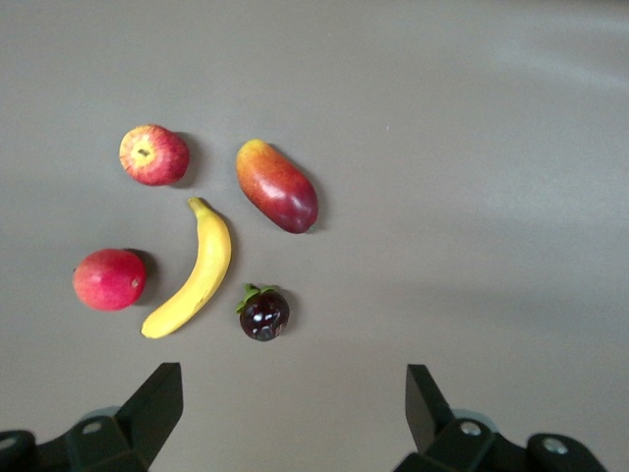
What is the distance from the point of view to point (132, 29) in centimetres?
46.8

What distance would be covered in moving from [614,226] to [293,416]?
1.504 feet

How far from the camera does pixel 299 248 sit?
1.574ft

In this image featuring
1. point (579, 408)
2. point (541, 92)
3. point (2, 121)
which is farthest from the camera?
point (2, 121)

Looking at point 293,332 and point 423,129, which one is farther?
point 293,332

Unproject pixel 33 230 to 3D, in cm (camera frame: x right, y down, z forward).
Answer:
(-38.6, -1.3, 51.3)

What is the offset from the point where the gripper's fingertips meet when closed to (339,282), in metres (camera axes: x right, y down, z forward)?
(0.038, -0.009, 0.315)

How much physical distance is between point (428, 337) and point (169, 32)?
1.626 feet

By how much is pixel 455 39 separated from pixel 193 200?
36.4cm

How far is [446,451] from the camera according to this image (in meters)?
0.094

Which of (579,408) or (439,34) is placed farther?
(579,408)

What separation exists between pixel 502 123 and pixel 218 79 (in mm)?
342

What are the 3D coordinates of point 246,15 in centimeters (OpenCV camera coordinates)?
(-8.6, -27.0, 45.3)

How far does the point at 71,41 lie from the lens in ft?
1.566

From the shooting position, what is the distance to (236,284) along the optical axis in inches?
19.44

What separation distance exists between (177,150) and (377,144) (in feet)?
0.764

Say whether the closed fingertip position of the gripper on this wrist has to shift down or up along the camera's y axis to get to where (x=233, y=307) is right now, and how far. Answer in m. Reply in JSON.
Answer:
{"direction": "down", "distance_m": 0.025}

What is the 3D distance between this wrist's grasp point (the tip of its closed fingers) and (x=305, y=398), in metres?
0.369

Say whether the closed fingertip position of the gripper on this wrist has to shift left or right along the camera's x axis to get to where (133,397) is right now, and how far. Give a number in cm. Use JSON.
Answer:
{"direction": "left", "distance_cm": 4.9}

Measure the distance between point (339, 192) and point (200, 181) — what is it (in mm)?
178

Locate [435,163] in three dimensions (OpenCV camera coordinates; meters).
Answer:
(0.140, -0.091, 0.450)

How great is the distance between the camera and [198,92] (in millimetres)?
470

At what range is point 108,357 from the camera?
20.67 inches

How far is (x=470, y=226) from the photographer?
0.455 metres

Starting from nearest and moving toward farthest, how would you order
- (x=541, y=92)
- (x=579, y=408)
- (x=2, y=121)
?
1. (x=541, y=92)
2. (x=579, y=408)
3. (x=2, y=121)

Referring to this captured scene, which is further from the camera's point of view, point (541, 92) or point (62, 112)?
point (62, 112)

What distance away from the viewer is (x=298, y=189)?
0.420m
